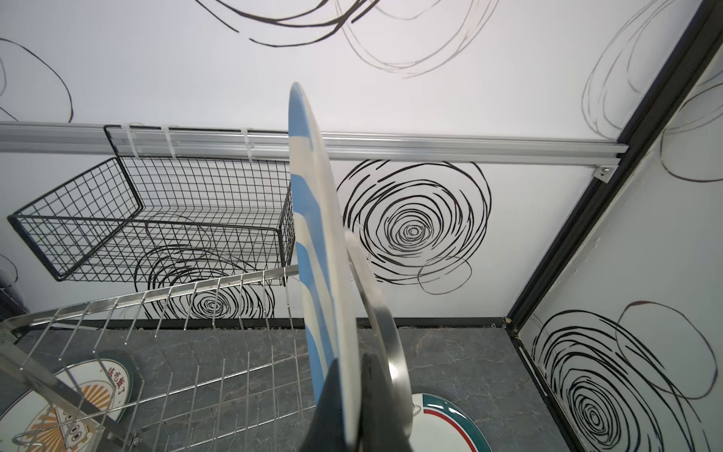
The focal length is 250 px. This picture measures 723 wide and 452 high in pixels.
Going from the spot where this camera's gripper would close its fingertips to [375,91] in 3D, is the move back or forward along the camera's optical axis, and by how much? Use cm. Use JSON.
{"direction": "forward", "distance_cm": 26.8}

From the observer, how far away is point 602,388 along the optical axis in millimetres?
454

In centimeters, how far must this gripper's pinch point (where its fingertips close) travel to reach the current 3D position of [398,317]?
59.6

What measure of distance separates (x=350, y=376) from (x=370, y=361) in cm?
2.1

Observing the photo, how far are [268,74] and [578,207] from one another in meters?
0.58

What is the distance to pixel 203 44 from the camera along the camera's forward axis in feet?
1.07

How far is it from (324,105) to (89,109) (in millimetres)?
345

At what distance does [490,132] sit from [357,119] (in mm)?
213

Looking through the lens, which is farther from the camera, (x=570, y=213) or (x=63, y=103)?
(x=570, y=213)

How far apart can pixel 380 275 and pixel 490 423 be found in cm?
32.6

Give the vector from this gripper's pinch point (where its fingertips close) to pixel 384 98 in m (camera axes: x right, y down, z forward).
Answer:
(0.046, -0.222, 0.273)

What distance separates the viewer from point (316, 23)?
0.32 meters

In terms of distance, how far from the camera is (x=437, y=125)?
1.285 feet

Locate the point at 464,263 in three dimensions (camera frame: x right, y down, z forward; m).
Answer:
(0.247, 0.080, 0.561)

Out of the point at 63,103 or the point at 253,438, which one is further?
the point at 253,438

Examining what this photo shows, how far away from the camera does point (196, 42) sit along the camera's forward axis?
32.5 centimetres

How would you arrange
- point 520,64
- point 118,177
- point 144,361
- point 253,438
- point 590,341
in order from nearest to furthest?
point 520,64 → point 118,177 → point 253,438 → point 590,341 → point 144,361

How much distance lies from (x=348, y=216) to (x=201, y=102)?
287 mm

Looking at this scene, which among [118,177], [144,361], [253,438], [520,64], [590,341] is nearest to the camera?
[520,64]

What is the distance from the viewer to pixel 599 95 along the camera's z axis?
1.221 feet

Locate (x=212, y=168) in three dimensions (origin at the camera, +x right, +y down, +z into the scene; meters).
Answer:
(-0.222, -0.083, 0.398)

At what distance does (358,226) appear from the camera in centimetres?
50.6

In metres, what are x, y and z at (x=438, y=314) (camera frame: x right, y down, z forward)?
(0.219, 0.217, 0.651)

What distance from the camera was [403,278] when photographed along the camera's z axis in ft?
1.92

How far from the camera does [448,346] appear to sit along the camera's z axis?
579mm

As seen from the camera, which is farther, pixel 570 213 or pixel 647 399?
pixel 570 213

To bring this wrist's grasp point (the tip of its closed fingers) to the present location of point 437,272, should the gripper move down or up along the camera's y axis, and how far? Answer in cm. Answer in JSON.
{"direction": "down", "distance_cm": 5.1}
